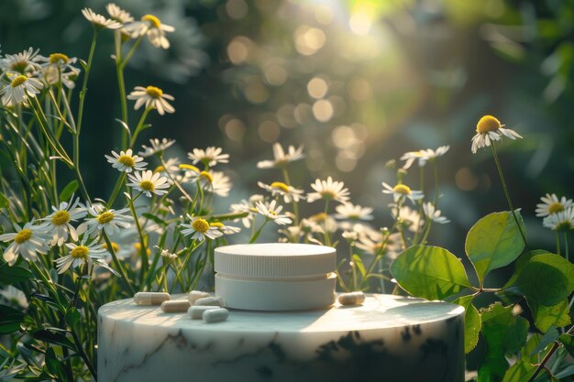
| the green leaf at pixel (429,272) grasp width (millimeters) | 31 |
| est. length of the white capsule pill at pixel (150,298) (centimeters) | 2.1 |
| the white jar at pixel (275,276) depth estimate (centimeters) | 59.7 |
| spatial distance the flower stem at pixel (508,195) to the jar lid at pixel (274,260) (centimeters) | 15.2 |
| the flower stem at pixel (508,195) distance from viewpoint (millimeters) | 654 |
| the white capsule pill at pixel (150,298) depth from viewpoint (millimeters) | 626 |
